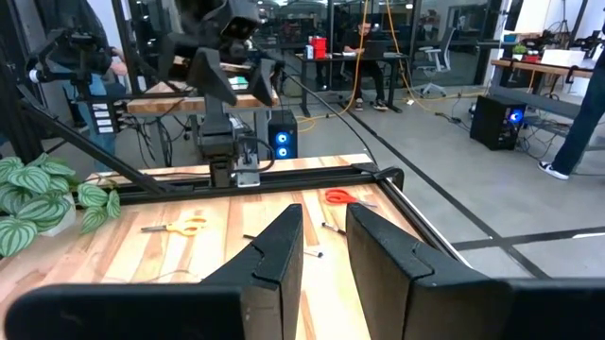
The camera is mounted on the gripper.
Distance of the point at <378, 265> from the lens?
Roughly 0.083 meters.
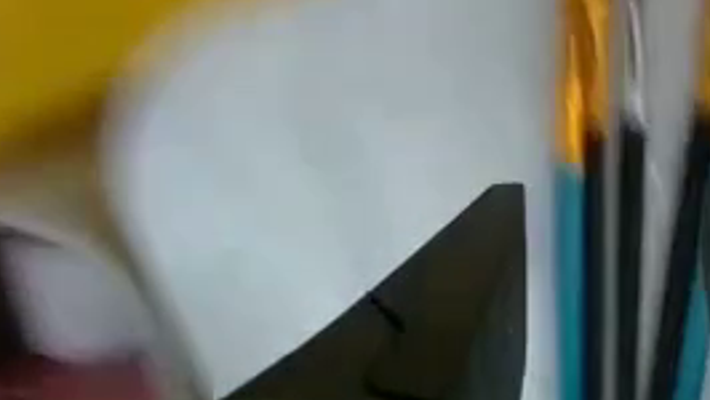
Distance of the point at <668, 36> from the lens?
Roughly 0.189 meters.
